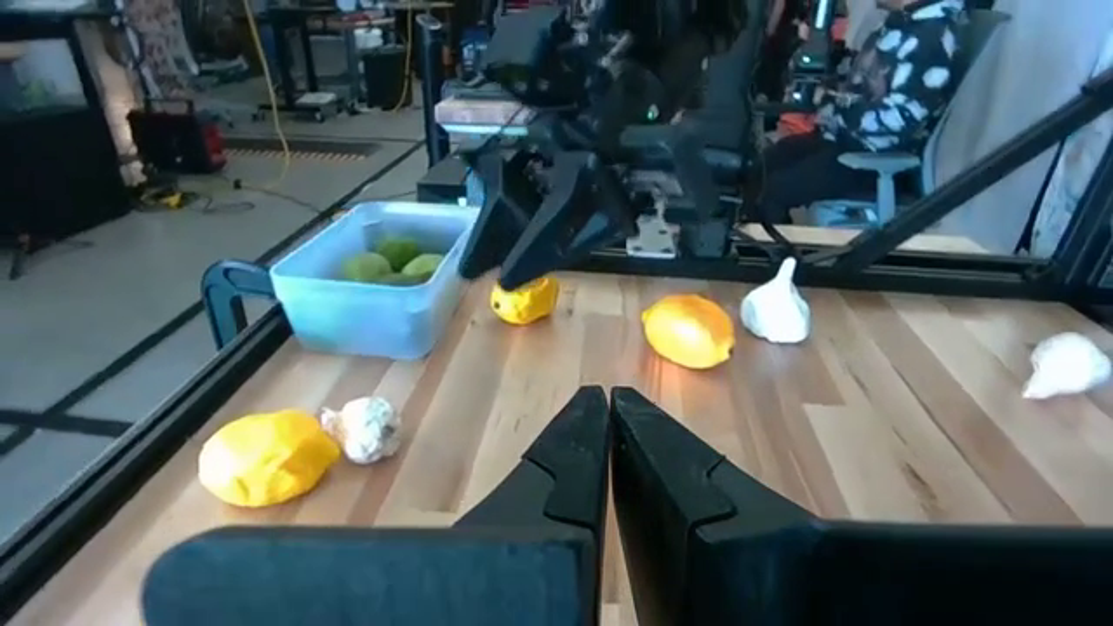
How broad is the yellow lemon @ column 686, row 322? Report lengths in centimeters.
6.9 cm
